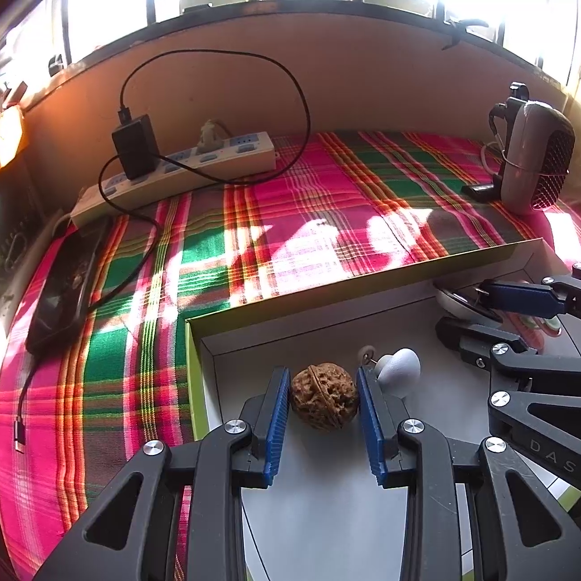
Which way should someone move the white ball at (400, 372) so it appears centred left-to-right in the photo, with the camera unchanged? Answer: Left.
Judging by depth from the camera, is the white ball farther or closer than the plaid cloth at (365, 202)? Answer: Closer.
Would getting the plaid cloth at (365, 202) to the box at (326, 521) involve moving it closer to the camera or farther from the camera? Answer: Closer.
